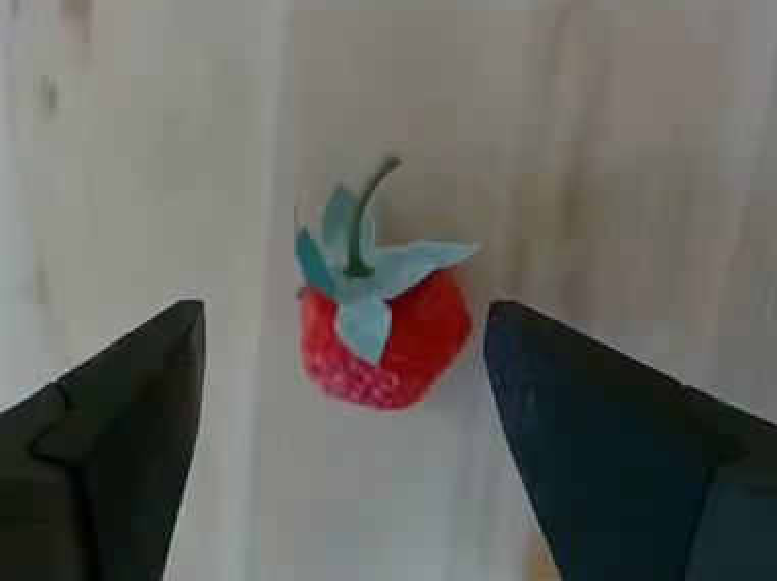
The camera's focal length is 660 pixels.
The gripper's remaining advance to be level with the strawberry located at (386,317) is 0.015 meters.
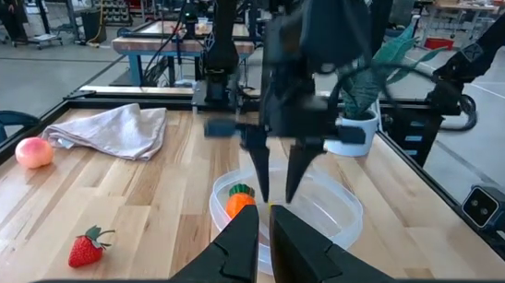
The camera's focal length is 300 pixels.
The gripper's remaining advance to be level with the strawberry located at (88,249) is 0.179 meters.
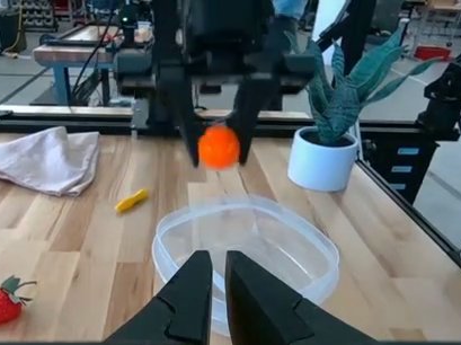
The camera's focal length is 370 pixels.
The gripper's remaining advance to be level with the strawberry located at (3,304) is 0.179 meters.
